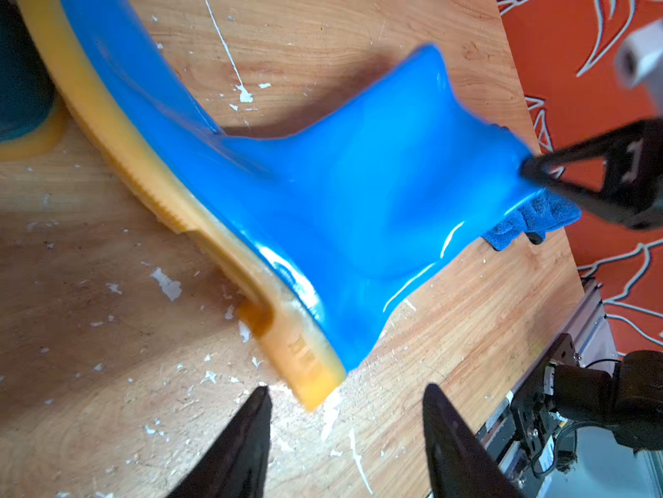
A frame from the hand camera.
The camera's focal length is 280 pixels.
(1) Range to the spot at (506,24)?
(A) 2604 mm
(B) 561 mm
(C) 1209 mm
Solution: B
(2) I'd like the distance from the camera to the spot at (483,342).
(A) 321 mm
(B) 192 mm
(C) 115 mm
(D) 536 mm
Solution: A
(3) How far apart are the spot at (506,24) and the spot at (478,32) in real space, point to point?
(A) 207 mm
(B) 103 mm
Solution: A
